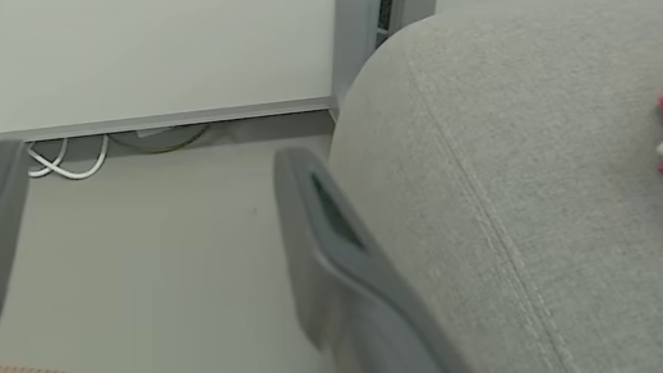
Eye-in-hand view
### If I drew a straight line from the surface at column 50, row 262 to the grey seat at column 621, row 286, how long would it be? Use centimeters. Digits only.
61.9

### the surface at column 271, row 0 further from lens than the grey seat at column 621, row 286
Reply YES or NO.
YES.

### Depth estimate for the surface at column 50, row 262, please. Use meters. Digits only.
0.715

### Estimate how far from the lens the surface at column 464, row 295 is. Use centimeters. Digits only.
33.1

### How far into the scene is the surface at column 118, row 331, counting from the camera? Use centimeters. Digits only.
65.8

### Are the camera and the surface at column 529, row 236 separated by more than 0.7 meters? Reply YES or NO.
NO.

